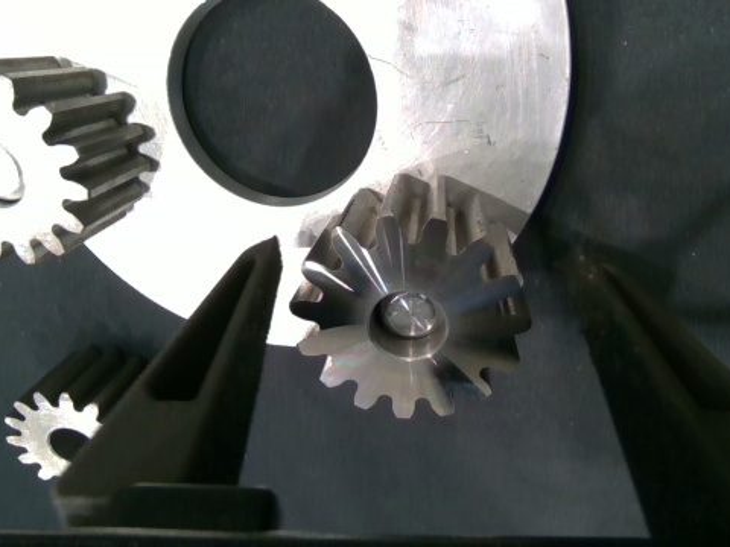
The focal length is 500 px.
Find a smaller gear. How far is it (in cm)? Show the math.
Pixel: (88, 382)
Opposite edges: (20, 459), (111, 349)
Size in pixels = √((111 - 20)² + (459 - 349)²) = 143 px
True size ≈ 4.4 cm
Depth = focal length · true size / size in pixels = 500 · 4.4 / 143 = 15.4 cm
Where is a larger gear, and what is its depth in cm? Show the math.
Pixel: (28, 164)
Opposite edges: (25, 60), (25, 262)
Size in pixels = 262 - 60 = 202 px
True size ≈ 4.4 cm
Depth = focal length · true size / size in pixels = 500 · 4.4 / 202 = 10.9 cm
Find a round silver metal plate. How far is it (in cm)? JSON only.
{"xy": [467, 55], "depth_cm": 10.8}
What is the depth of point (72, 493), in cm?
6.4
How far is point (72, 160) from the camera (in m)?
0.098
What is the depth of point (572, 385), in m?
0.156
